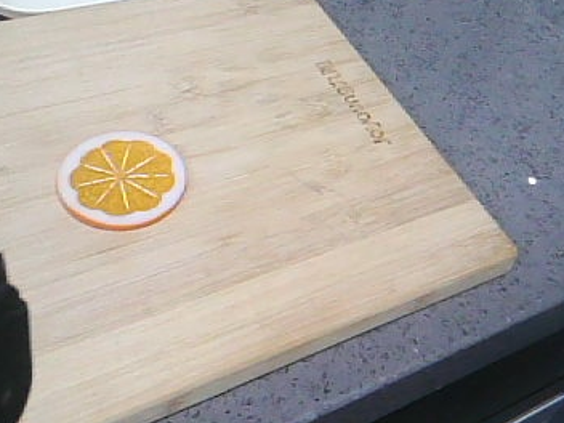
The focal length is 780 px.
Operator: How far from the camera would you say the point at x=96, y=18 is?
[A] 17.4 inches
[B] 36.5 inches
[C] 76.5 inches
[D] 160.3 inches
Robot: [A] 17.4 inches
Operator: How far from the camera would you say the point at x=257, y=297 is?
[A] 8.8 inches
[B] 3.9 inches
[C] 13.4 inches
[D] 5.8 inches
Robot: [C] 13.4 inches
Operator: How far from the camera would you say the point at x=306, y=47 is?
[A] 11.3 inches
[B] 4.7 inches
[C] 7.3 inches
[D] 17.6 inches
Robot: [D] 17.6 inches
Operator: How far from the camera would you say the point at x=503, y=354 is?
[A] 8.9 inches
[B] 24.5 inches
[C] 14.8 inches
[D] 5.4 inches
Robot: [C] 14.8 inches
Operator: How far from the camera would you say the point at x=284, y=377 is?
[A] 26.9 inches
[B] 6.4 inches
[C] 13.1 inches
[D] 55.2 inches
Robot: [C] 13.1 inches
